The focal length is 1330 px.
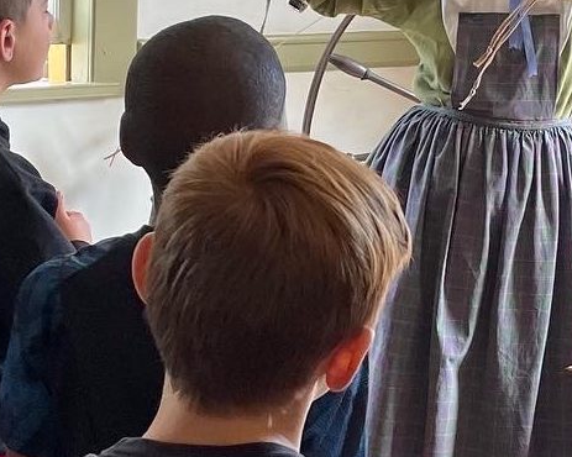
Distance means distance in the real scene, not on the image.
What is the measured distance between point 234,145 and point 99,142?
2.26 meters

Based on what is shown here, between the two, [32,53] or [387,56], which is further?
[387,56]

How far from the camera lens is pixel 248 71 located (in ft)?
3.94

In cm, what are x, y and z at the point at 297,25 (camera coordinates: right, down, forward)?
(3, -52, 339)

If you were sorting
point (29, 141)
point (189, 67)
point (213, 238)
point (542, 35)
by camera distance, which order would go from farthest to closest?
point (29, 141)
point (542, 35)
point (189, 67)
point (213, 238)

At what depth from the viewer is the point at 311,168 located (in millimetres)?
868

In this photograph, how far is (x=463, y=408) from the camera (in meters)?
2.43

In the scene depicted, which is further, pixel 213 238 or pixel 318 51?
pixel 318 51

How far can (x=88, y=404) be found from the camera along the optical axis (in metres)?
1.21

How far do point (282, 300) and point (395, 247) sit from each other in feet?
0.31

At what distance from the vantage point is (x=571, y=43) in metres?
2.38

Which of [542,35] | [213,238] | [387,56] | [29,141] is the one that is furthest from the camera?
[387,56]

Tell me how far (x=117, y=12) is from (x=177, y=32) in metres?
1.92

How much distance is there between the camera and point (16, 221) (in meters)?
1.48

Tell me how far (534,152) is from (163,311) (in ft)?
5.18

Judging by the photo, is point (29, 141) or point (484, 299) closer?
point (484, 299)

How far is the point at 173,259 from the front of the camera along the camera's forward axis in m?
0.87

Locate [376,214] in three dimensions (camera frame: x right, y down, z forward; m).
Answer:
(0.06, -0.01, 0.88)

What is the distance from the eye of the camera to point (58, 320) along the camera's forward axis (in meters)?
1.20

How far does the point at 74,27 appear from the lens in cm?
313

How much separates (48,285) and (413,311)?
128 centimetres

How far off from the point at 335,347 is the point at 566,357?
5.27 ft

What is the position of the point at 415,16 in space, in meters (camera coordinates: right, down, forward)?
(0.24, -0.40, 2.47)
